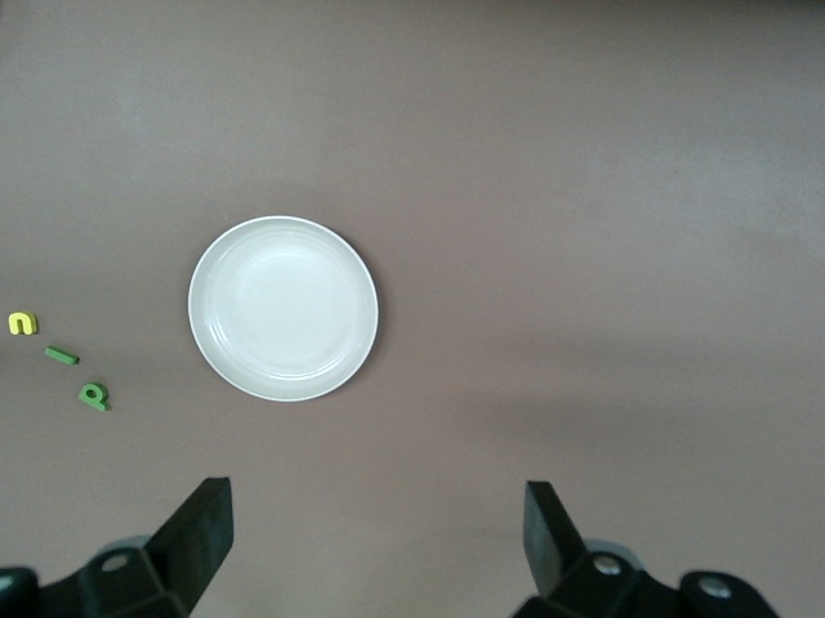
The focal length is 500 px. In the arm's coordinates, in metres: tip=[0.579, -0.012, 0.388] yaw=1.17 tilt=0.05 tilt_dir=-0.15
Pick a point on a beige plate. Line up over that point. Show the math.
Beige plate: at (285, 308)
Spot straight below the gripper: (398, 307)
Error right in the image ≈ -0.121 m
Error up in the image ≈ 0.001 m
Image right, in the arm's axes = (cos(yaw), sin(yaw)) = (cos(1.17), sin(1.17)) = (0.390, 0.921)
Image up, in the arm's axes = (-sin(yaw), cos(yaw)) = (-0.921, 0.390)
Move = error right · image right + error up · image up = -0.121 · (0.390, 0.921) + 0.001 · (-0.921, 0.390) = (-0.048, -0.111) m
Target = tip + move = (0.579, -0.012) + (-0.048, -0.111) = (0.531, -0.123) m
Distance to move = √((-0.048)² + (-0.111)²) = 0.121 m
Lined up already (within 0.02 m)? 0.121 ≥ 0.02, so no
